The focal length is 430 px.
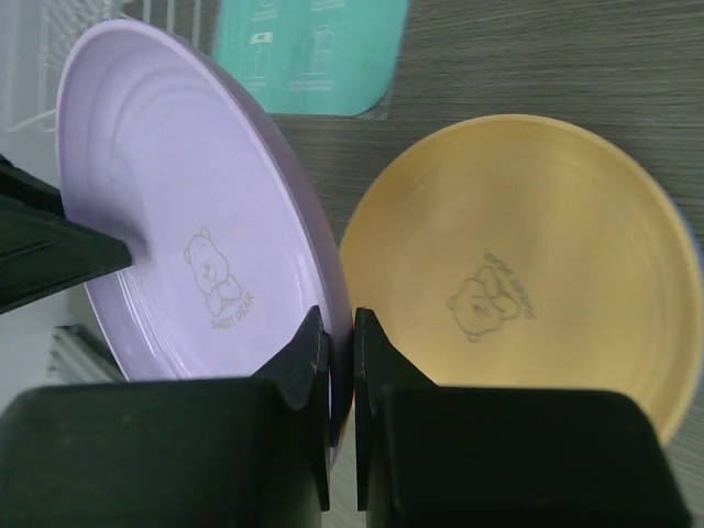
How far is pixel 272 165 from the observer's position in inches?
4.32

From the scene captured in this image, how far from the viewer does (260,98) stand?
41.6cm

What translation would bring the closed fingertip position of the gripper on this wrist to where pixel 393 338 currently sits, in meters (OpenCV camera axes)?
(0.029, 0.032, 0.138)

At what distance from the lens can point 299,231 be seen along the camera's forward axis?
0.11 m

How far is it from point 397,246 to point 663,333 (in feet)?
0.49

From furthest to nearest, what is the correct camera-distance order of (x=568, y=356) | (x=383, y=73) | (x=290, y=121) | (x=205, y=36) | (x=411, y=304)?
1. (x=205, y=36)
2. (x=290, y=121)
3. (x=383, y=73)
4. (x=411, y=304)
5. (x=568, y=356)

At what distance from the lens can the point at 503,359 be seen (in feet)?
0.79

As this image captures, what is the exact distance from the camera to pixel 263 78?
0.41 meters

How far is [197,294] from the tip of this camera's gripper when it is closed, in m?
0.09

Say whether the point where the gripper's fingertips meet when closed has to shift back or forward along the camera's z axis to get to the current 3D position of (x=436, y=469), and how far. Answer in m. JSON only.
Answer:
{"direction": "back", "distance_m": 0.114}

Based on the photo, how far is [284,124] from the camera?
1.291 ft

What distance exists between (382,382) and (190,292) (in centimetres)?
15.7

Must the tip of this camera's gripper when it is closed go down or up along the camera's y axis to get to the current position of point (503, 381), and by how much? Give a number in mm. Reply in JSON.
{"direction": "down", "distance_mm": 48}

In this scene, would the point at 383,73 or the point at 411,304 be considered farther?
the point at 383,73

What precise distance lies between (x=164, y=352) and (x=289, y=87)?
26.4cm

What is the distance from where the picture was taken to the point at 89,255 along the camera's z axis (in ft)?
0.71

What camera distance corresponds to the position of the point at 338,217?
13.80 inches

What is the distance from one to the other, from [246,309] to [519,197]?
0.16 meters

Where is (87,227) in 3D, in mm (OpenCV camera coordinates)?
(-135, -18, 216)

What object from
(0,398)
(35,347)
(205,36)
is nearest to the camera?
(0,398)

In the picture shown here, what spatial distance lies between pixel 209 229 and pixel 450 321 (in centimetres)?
15.1

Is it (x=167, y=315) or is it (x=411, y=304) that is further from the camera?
(x=411, y=304)

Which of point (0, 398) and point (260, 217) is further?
point (260, 217)

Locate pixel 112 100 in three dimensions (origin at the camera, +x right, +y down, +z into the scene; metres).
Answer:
(-0.101, -0.068, 0.178)

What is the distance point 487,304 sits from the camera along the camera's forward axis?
0.808ft

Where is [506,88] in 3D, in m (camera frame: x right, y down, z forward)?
(0.095, -0.109, 0.267)

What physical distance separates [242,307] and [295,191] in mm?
89
